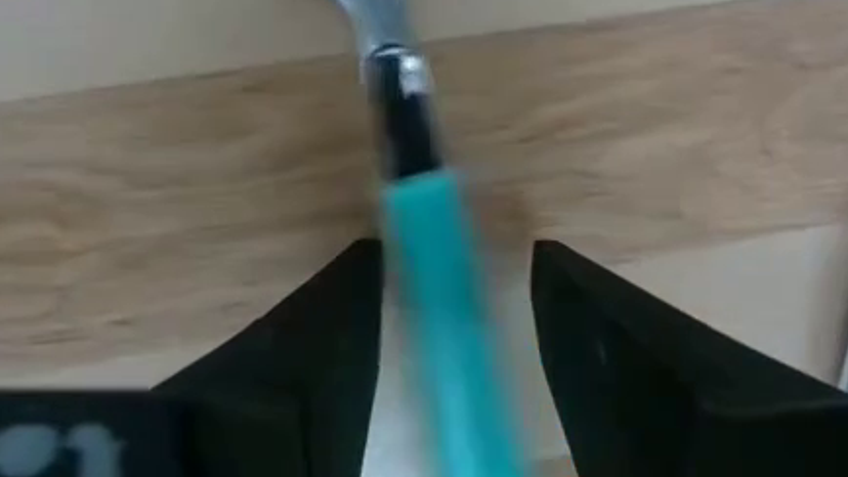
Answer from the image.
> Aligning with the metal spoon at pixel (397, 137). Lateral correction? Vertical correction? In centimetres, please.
left: 1.1, up: 2.5
